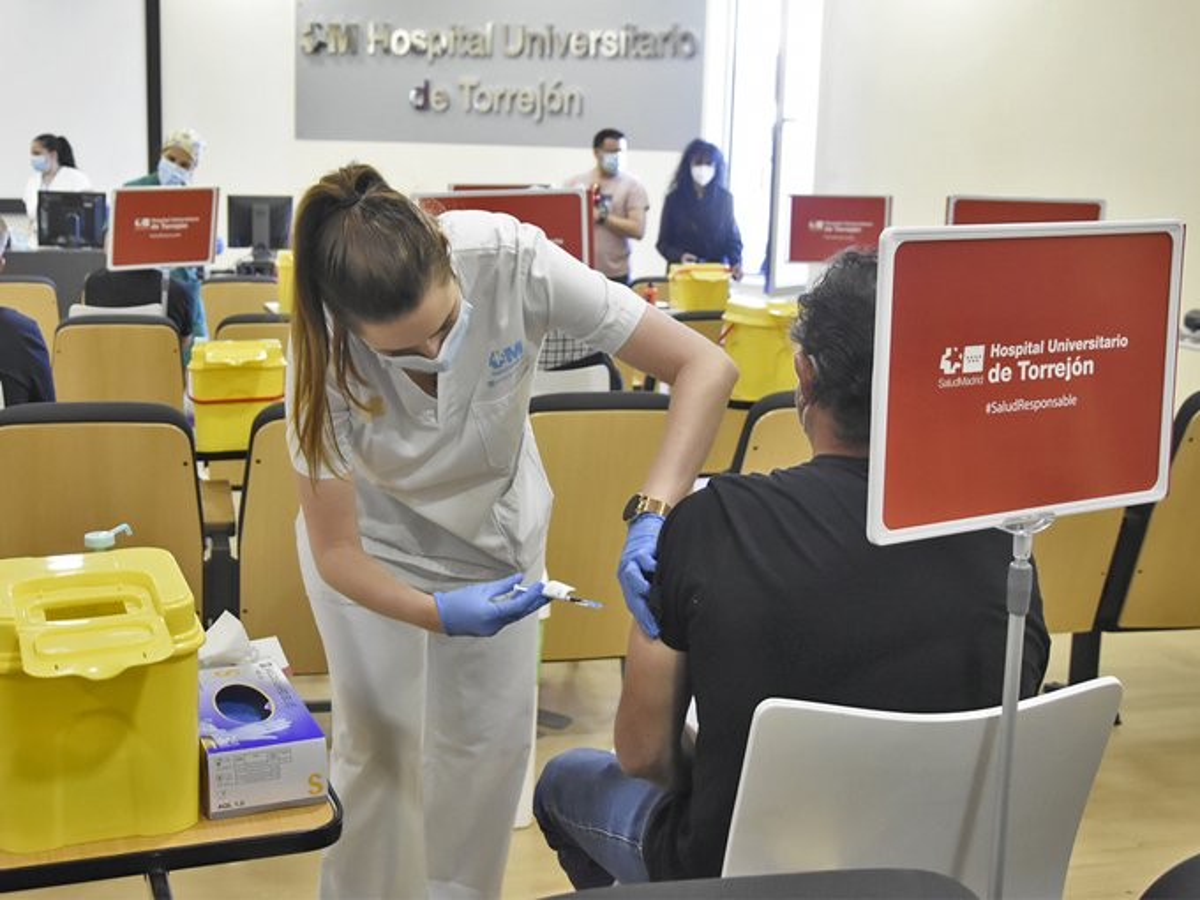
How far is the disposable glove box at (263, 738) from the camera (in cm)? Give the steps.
Edges: (263, 658), (263, 810)
Physical span ≈ 15.8 cm
Span in pixels = 810 - 658 = 152 px
Focal length ≈ 1380 px
Depth = focal length × physical span / span in pixels = 1380 × 15.8 / 152 = 143.4 cm
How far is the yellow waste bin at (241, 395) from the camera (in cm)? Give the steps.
Edges: (236, 340), (236, 453)
Physical span ≈ 26.3 cm
Span in pixels = 453 - 340 = 113 px
Depth = focal length × physical span / span in pixels = 1380 × 26.3 / 113 = 321.2 cm
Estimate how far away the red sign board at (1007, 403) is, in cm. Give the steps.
Edges: (1021, 223), (1021, 523)
Physical span ≈ 27.9 cm
Span in pixels = 523 - 223 = 300 px
Depth = focal length × physical span / span in pixels = 1380 × 27.9 / 300 = 128.3 cm
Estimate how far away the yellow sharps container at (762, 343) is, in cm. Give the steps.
Edges: (751, 296), (751, 403)
Physical span ≈ 31.2 cm
Span in pixels = 403 - 296 = 107 px
Depth = focal length × physical span / span in pixels = 1380 × 31.2 / 107 = 402.4 cm
